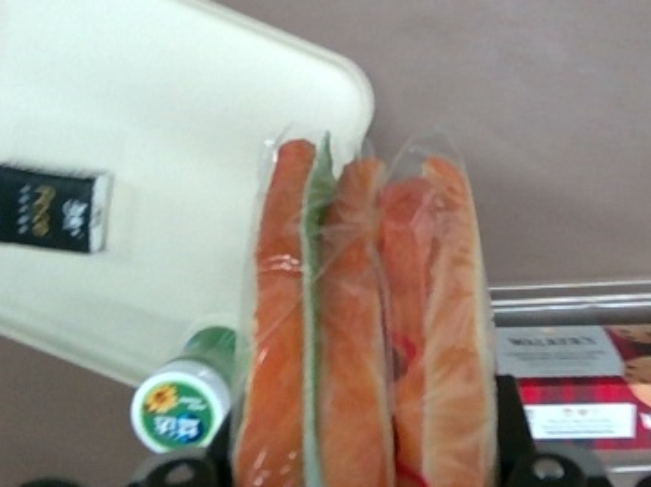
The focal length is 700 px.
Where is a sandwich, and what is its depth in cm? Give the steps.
Location: (362, 363)
Edges: (252, 368), (493, 368)
Size in pixels = 493 - 252 = 241 px
Real size ≈ 4.5 cm
Depth = focal length × real size / size in pixels = 700 × 4.5 / 241 = 13.1 cm
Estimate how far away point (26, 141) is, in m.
0.470
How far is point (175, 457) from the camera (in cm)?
11.3
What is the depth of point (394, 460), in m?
0.116
